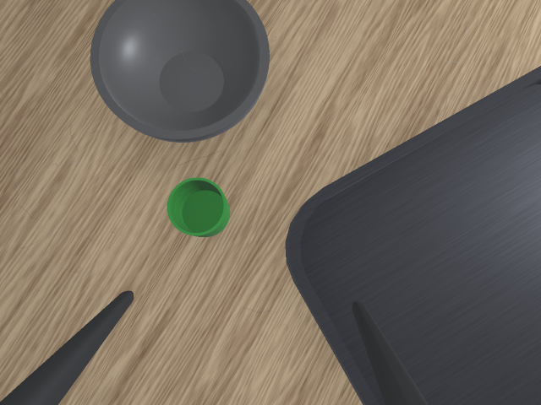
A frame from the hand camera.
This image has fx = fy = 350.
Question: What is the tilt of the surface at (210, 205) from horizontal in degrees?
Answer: roughly 0°

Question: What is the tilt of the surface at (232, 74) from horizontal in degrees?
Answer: roughly 32°

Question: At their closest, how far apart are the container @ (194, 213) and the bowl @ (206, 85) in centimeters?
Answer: roughly 2 centimetres

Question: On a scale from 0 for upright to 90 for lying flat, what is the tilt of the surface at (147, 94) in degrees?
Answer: roughly 56°

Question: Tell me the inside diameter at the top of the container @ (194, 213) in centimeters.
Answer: roughly 3 centimetres

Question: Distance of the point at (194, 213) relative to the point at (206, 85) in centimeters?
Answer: roughly 9 centimetres

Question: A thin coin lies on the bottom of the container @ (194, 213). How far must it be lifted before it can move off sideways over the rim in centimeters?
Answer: roughly 3 centimetres

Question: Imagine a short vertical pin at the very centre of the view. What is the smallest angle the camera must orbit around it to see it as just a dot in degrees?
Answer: roughly 8°

